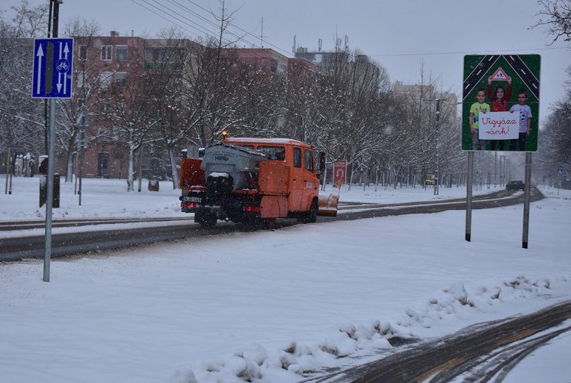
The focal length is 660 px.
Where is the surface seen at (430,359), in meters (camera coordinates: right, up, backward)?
(1.44, -1.66, -6.57)

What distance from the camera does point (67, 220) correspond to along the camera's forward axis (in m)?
20.3

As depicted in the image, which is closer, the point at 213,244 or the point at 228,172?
the point at 213,244

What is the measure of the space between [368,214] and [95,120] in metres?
28.8

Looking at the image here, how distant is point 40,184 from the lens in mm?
23641

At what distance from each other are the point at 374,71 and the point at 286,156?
1892 inches

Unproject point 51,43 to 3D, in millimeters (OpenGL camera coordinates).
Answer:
(-3000, 1899, -8516)

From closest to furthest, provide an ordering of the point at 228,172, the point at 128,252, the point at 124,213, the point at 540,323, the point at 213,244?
the point at 540,323 → the point at 128,252 → the point at 213,244 → the point at 228,172 → the point at 124,213

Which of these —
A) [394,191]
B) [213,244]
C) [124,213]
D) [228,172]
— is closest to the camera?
[213,244]

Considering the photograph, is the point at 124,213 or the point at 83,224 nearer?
the point at 83,224

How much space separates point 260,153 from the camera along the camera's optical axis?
19250 millimetres

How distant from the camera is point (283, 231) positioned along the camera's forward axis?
62.0 ft

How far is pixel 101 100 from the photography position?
47.0 meters

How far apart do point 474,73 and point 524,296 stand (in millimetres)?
8849

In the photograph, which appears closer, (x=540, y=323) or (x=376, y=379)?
(x=376, y=379)

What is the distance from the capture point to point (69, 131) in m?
47.9

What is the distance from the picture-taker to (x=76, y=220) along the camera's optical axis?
20484 mm

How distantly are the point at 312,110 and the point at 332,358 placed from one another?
1815 inches

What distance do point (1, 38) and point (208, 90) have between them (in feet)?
81.1

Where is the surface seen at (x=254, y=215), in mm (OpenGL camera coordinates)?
(-855, -654, -18359)

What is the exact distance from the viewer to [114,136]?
47875 mm

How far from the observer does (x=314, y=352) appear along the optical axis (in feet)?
20.6

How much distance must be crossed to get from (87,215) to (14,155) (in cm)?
3118
